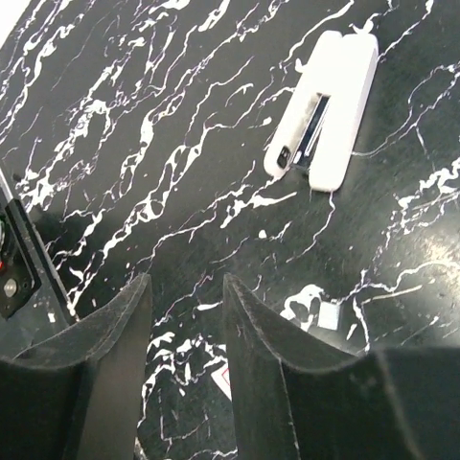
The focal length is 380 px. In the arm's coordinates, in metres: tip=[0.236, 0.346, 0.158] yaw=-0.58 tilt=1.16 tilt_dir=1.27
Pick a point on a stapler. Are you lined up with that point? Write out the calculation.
Stapler: pixel (314, 138)
Spot straight below the gripper: (293, 298)
Error right in the picture ≈ 0.028 m
Error up in the picture ≈ 0.105 m
Picture right, in the arm's axes = (cos(yaw), sin(yaw)) = (cos(-0.58), sin(-0.58)) = (0.836, -0.548)
Picture up, in the arm's axes = (-sin(yaw), cos(yaw)) = (0.548, 0.836)
Move = error right × picture right + error up × picture up = 0.028 × (0.836, -0.548) + 0.105 × (0.548, 0.836) = (0.081, 0.072) m
Goal = tip + move = (0.236, 0.346) + (0.081, 0.072) = (0.317, 0.418) m
Length of the move = √(0.081² + 0.072²) = 0.108 m
Lined up (within 0.02 m)? 0.108 ≥ 0.02, so no
